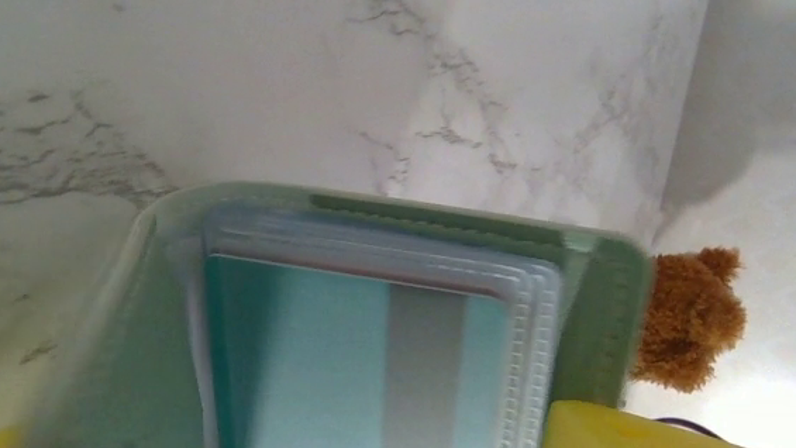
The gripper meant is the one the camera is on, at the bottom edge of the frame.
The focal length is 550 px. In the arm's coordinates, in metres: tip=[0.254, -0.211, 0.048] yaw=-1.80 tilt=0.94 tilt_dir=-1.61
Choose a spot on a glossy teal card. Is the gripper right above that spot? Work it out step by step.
Glossy teal card: at (302, 428)
Going straight down, the gripper lands at: (325, 417)
Offset right in the picture ≈ -0.001 m
Offset up in the picture ≈ -0.005 m
Picture right, in the arm's axes = (cos(yaw), sin(yaw)) = (cos(-1.80), sin(-1.80)) = (-0.227, -0.974)
Picture up, in the arm's axes = (-sin(yaw), cos(yaw)) = (0.974, -0.227)
Move = offset right × picture right + offset up × picture up = -0.001 × (-0.227, -0.974) + (-0.005) × (0.974, -0.227) = (-0.005, 0.002) m
Goal = tip + move = (0.254, -0.211) + (-0.005, 0.002) = (0.249, -0.209) m
Distance to move = √((-0.005)² + 0.002²) = 0.005 m
Lined up (within 0.02 m)? 0.005 < 0.02, so yes
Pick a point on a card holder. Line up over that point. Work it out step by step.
Card holder: at (106, 399)
Going straight down, the gripper lands at: (325, 417)
Offset right in the picture ≈ -0.031 m
Offset up in the picture ≈ 0.014 m
Picture right, in the arm's axes = (cos(yaw), sin(yaw)) = (cos(-1.80), sin(-1.80)) = (-0.227, -0.974)
Picture up, in the arm's axes = (-sin(yaw), cos(yaw)) = (0.974, -0.227)
Move = offset right × picture right + offset up × picture up = -0.031 × (-0.227, -0.974) + 0.014 × (0.974, -0.227) = (0.021, 0.027) m
Goal = tip + move = (0.254, -0.211) + (0.021, 0.027) = (0.275, -0.184) m
Distance to move = √(0.021² + 0.027²) = 0.034 m
Lined up to begin with (within 0.02 m)? 0.034 ≥ 0.02, so no
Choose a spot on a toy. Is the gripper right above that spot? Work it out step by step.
Toy: at (692, 323)
Going straight down, the gripper lands at: (325, 417)
Offset right in the picture ≈ 0.406 m
Offset up in the picture ≈ -0.138 m, after correcting for the viewing angle (in raw pixels, the point is above the landing spot)
Picture right, in the arm's axes = (cos(yaw), sin(yaw)) = (cos(-1.80), sin(-1.80)) = (-0.227, -0.974)
Picture up, in the arm's axes = (-sin(yaw), cos(yaw)) = (0.974, -0.227)
Move = offset right × picture right + offset up × picture up = 0.406 × (-0.227, -0.974) + (-0.138) × (0.974, -0.227) = (-0.227, -0.364) m
Goal = tip + move = (0.254, -0.211) + (-0.227, -0.364) = (0.027, -0.575) m
Distance to move = √((-0.227)² + (-0.364)²) = 0.429 m
Lined up (within 0.02 m)? 0.429 ≥ 0.02, so no
